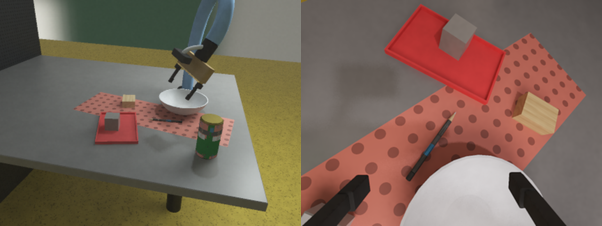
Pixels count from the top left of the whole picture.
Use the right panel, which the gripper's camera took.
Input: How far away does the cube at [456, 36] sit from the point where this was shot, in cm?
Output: The distance between the lens and the cube at [456, 36] is 24.3 centimeters.
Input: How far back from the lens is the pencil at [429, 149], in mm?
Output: The z-distance from the camera to the pencil at [429, 149] is 221 millimeters.
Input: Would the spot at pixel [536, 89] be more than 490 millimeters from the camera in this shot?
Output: no
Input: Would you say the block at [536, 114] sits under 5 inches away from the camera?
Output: no
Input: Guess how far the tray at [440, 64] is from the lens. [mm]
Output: The camera sees the tray at [440, 64] at a depth of 274 millimeters.
